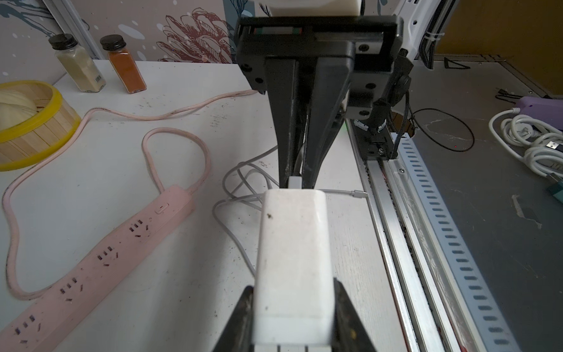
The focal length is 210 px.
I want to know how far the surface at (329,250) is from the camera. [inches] 3.3 inches
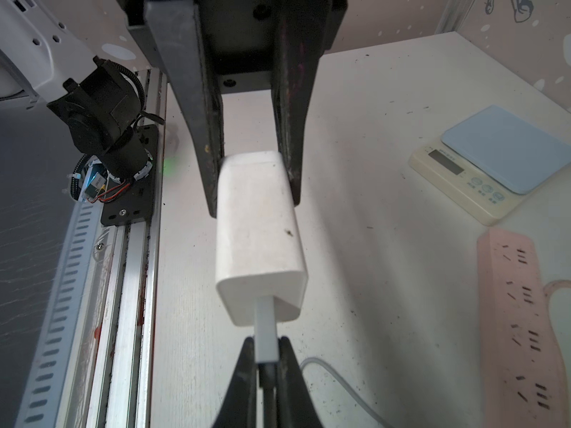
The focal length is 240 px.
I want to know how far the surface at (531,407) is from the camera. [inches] 8.6 inches
